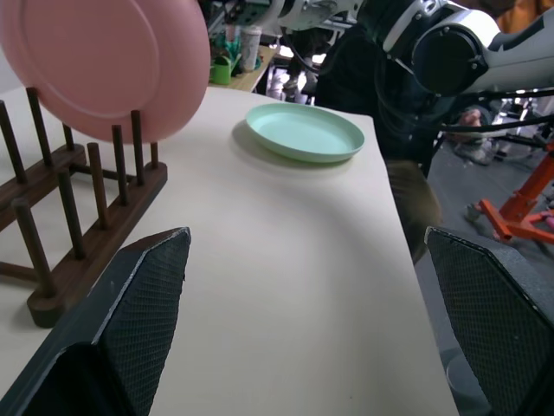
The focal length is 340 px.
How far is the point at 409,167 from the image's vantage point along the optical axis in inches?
40.47

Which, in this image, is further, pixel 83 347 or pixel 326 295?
pixel 326 295

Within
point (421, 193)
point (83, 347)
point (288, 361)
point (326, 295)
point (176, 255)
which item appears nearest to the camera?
point (83, 347)

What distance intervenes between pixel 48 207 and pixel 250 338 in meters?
0.239

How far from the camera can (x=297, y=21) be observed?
357mm

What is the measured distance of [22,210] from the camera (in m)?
0.190

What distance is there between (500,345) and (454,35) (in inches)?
12.20

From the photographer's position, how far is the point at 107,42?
28.2 cm

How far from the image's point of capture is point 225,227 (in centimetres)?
34.9

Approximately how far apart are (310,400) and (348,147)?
0.422 m

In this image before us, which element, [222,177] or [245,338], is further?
[222,177]

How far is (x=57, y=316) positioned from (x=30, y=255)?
48 mm

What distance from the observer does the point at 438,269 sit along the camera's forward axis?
3.75 inches

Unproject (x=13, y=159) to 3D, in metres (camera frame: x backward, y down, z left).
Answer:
(-0.309, -0.047, 0.242)

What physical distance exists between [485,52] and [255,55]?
1.169m

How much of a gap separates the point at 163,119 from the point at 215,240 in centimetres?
12.4

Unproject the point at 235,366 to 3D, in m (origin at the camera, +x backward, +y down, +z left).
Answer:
(-0.229, 0.105, 0.028)

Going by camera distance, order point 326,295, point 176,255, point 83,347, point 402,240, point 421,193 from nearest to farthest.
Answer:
point 83,347, point 176,255, point 326,295, point 402,240, point 421,193

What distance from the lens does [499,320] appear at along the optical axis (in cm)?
7.0

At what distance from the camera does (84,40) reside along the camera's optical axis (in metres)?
0.283

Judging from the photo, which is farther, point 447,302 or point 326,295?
point 326,295

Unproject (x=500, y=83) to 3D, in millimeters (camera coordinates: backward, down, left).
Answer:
(-303, -115, -201)

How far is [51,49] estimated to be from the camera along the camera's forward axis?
292mm
